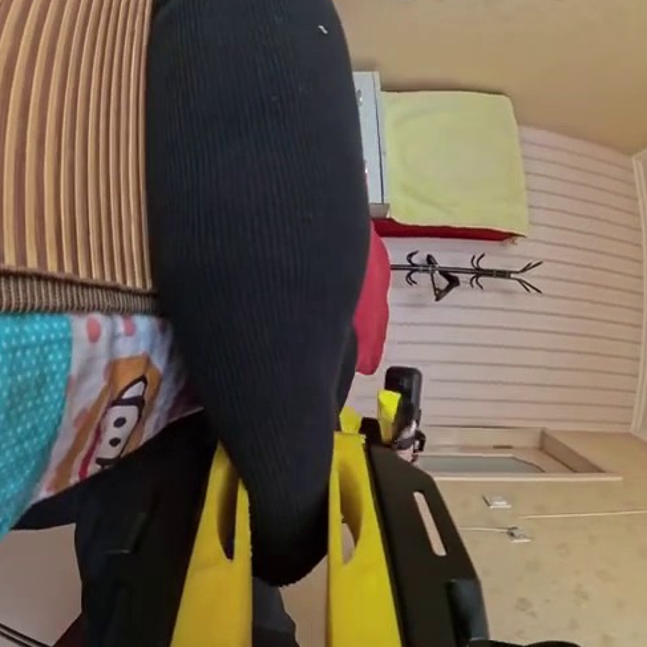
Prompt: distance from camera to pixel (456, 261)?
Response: 263 cm.

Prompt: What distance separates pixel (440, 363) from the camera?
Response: 272 cm.

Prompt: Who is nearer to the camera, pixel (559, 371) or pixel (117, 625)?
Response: Pixel (117, 625).

